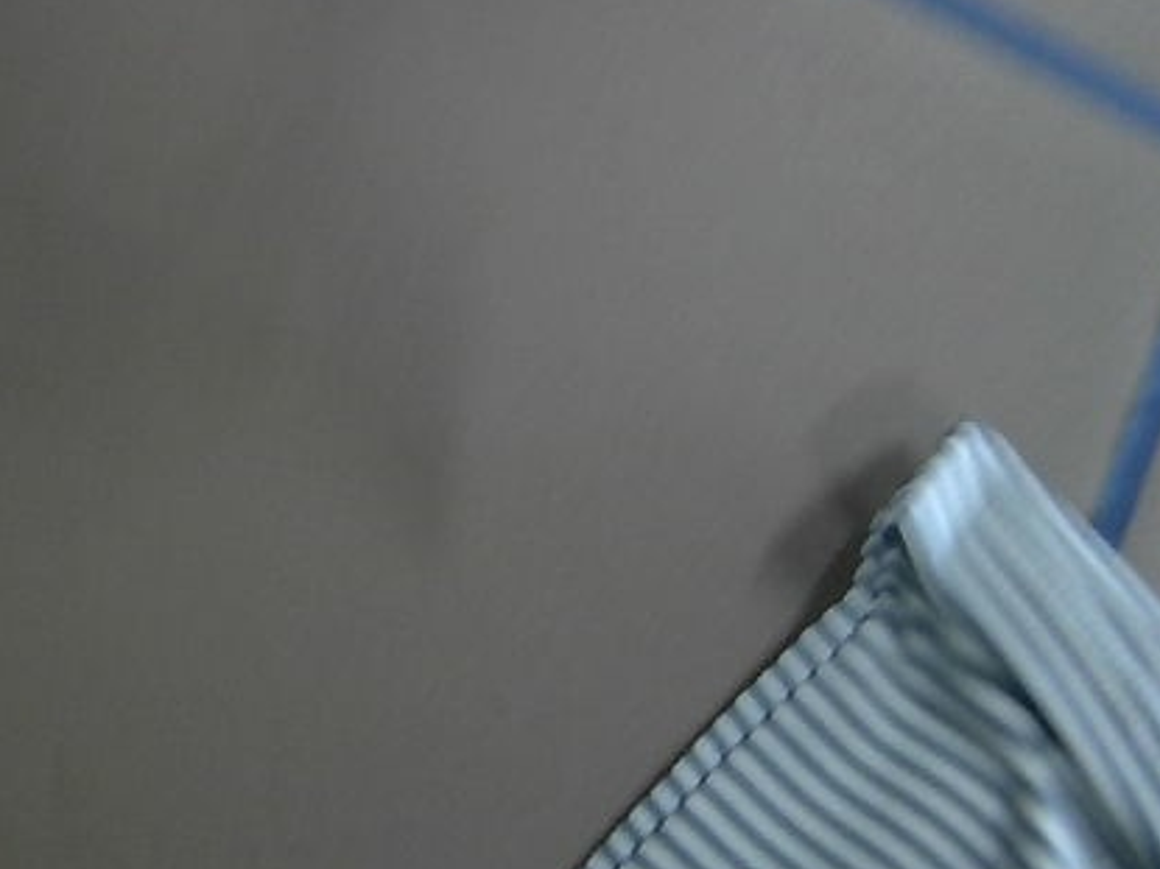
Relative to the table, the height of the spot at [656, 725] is 0.0 cm.
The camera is 25.4 cm above the table.
